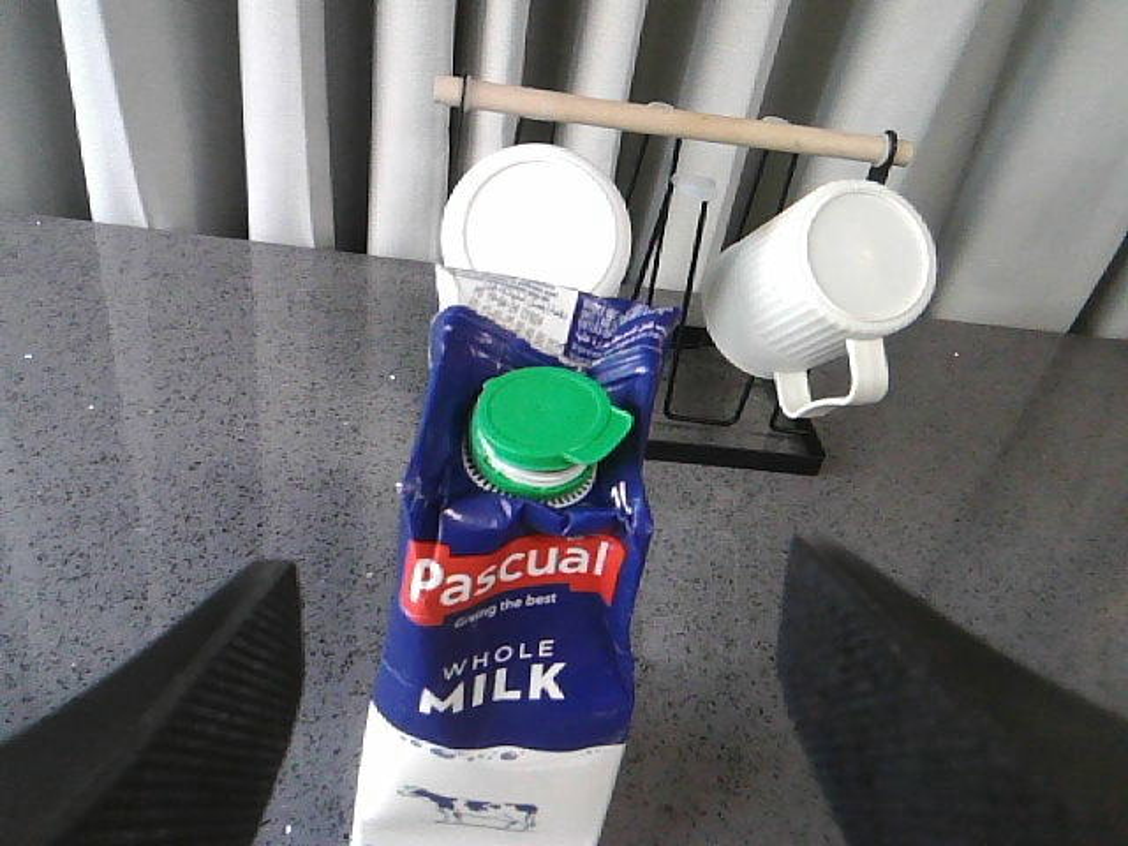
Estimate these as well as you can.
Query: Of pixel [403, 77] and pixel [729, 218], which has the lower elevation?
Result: pixel [729, 218]
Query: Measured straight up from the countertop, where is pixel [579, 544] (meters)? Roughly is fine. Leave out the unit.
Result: 0.17
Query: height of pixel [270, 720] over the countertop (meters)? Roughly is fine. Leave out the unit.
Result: 0.22
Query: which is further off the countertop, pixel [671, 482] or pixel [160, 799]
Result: pixel [160, 799]
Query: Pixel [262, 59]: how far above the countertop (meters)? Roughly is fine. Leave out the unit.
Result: 0.13
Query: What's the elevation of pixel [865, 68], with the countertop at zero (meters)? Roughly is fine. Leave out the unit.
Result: 0.17
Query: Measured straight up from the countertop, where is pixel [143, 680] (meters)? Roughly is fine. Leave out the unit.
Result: 0.24
